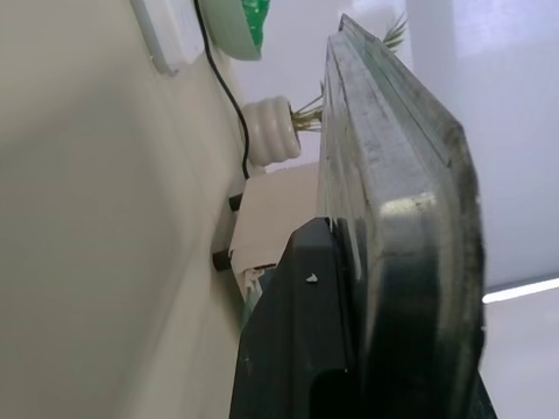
[request] Report the depth value at the spot at 169,62. [m] Return JSON.
[reply] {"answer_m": 0.361}
[request] Report the depth value at the spot at 167,320. [m] Return JSON.
[reply] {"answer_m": 0.267}
[request] Report the depth value at the spot at 233,256. [m] Return JSON.
[reply] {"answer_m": 0.377}
[request] Report the depth value at the spot at 221,247. [m] Return JSON.
[reply] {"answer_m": 0.434}
[request] Report the depth value at the spot at 177,297. [m] Return JSON.
[reply] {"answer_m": 0.292}
